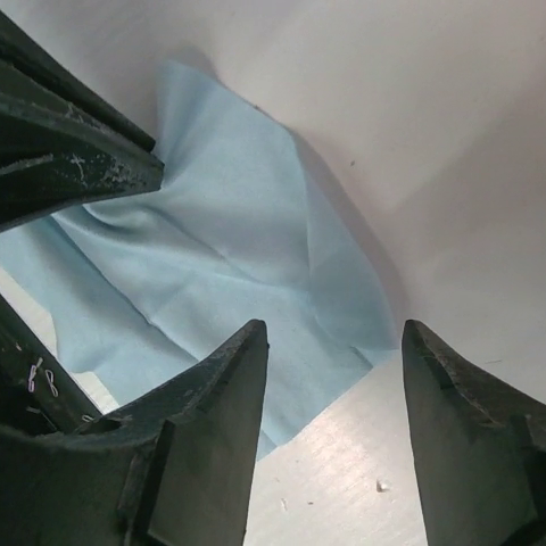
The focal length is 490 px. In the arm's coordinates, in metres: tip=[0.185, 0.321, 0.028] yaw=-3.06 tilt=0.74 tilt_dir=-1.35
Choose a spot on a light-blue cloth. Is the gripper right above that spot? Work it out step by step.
Light-blue cloth: pixel (152, 270)
Going straight down, the gripper lands at: (341, 313)
Gap right in the picture ≈ -0.069 m
Gap up in the picture ≈ 0.014 m
Picture right, in the arm's axes = (cos(yaw), sin(yaw)) = (cos(-3.06), sin(-3.06)) = (-0.997, -0.082)
Picture up, in the arm's axes = (-sin(yaw), cos(yaw)) = (0.082, -0.997)
Move = gap right * picture right + gap up * picture up = -0.069 * (-0.997, -0.082) + 0.014 * (0.082, -0.997) = (0.070, -0.008) m
Target = tip + move = (0.185, 0.321) + (0.070, -0.008) = (0.255, 0.313) m
Distance to move = sqrt(0.070^2 + (-0.008)^2) = 0.070 m
Lined up (within 0.02 m)? 0.070 >= 0.02, so no
